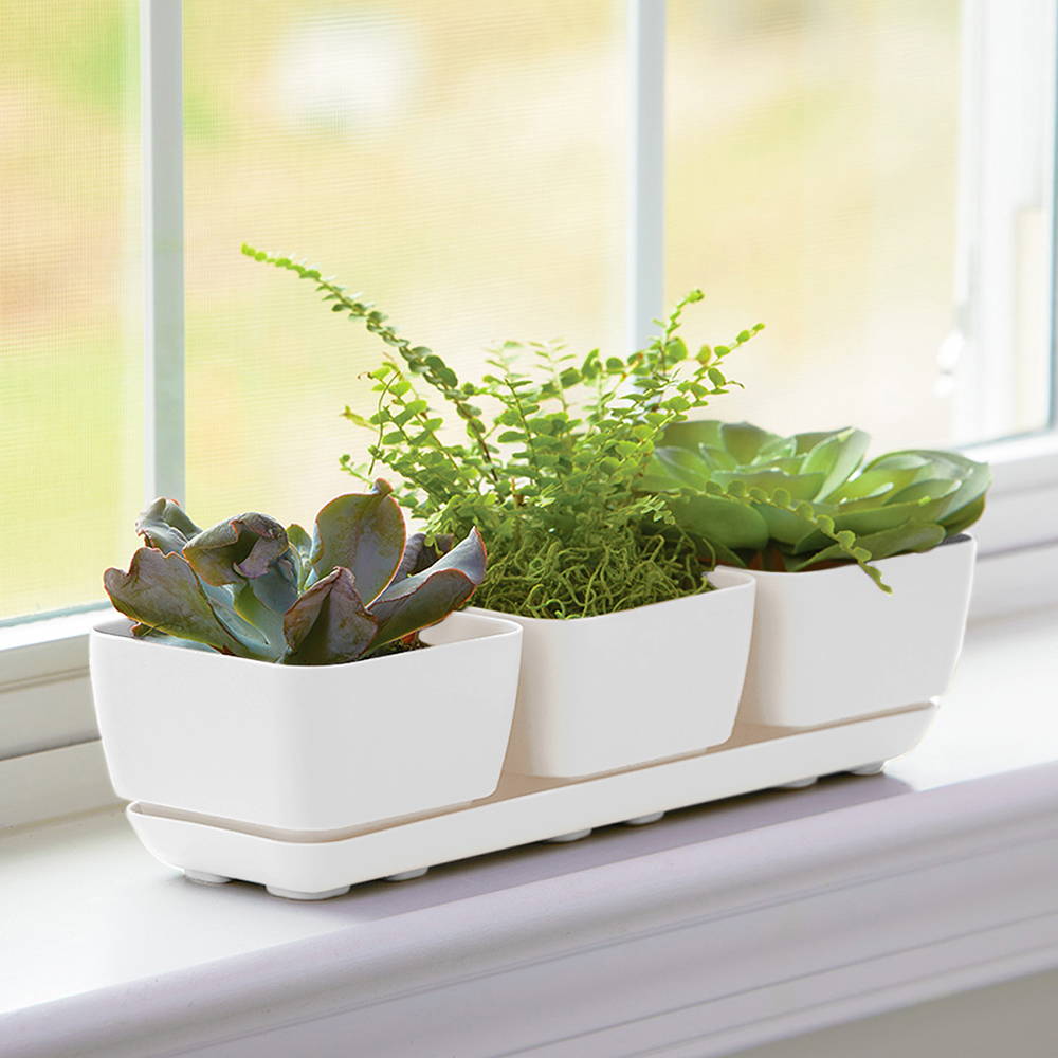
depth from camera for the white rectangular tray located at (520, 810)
68.9 centimetres
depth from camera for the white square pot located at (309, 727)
63.0 centimetres
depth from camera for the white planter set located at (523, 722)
68.9 centimetres
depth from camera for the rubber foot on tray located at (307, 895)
66.7 centimetres
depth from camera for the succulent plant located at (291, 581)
64.8 centimetres
